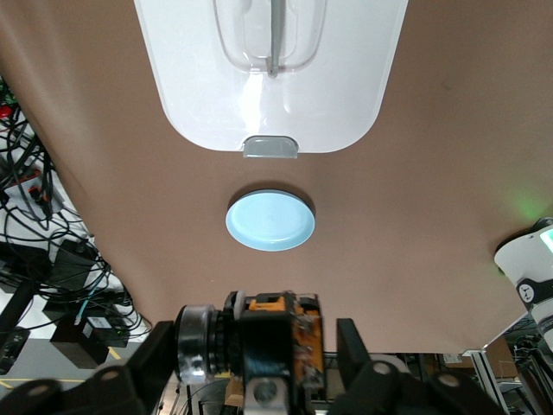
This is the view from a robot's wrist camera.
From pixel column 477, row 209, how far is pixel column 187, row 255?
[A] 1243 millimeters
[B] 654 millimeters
B
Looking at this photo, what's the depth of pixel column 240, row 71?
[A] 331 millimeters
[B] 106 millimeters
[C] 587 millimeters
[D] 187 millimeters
A
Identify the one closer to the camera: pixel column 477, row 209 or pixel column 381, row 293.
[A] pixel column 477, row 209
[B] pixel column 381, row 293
A
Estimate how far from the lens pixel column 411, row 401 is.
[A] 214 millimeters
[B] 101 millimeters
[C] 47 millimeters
B
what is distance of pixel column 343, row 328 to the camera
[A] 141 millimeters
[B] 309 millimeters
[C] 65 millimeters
A
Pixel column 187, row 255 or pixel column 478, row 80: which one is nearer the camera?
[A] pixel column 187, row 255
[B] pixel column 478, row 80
B
